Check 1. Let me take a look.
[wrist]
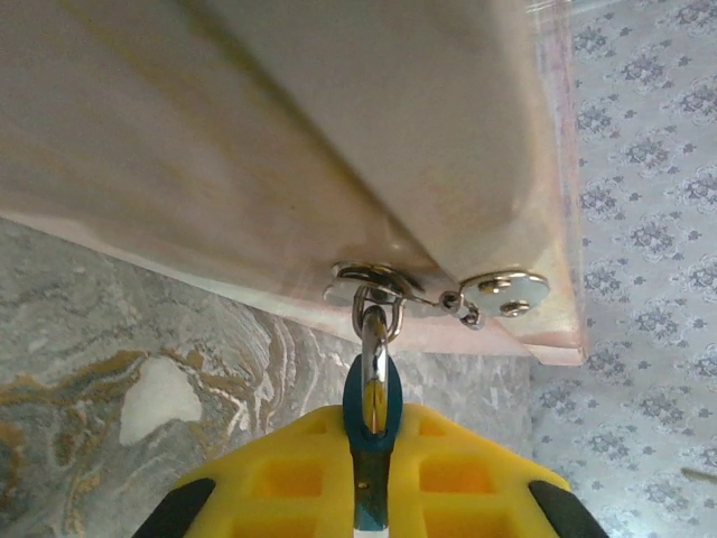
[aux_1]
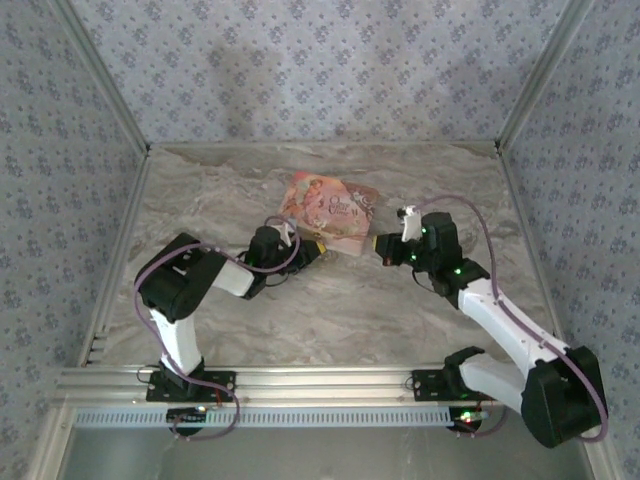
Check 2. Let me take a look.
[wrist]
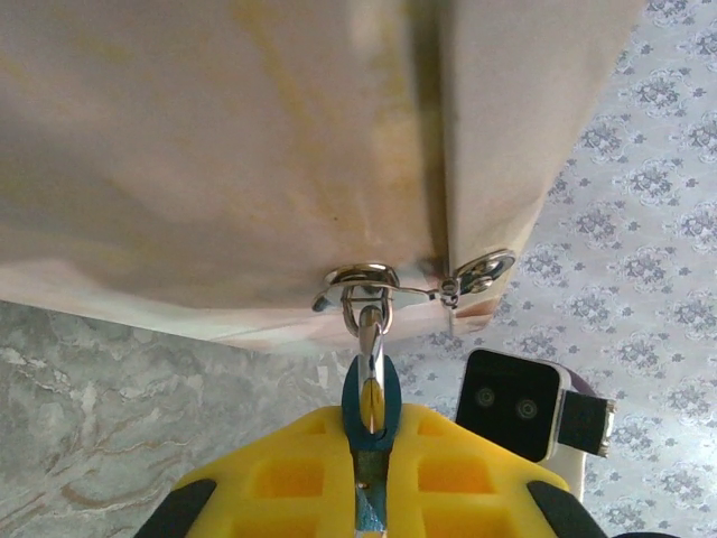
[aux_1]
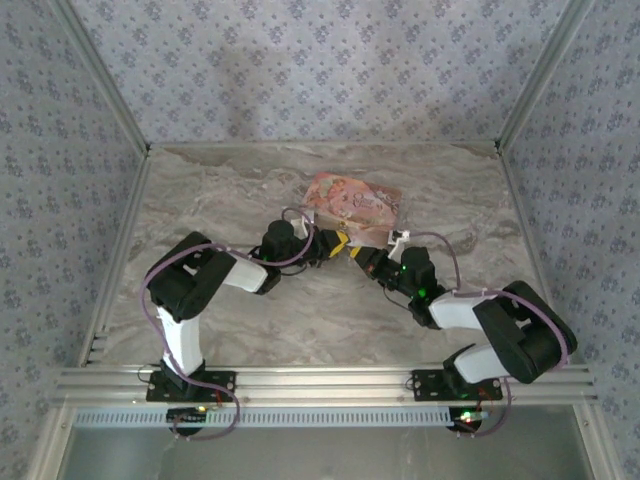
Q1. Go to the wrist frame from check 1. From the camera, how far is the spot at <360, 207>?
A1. Approx. 6.3 centimetres

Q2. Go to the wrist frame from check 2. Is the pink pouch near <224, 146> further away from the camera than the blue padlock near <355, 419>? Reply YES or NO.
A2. NO

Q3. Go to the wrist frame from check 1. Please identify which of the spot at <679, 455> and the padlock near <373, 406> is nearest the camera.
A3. The padlock near <373, 406>

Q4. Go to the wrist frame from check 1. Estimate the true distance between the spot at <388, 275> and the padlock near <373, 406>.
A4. Approx. 2.3 centimetres

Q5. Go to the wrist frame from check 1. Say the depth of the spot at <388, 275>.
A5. Approx. 8.0 centimetres

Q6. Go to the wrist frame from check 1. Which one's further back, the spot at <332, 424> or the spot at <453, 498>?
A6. The spot at <332, 424>

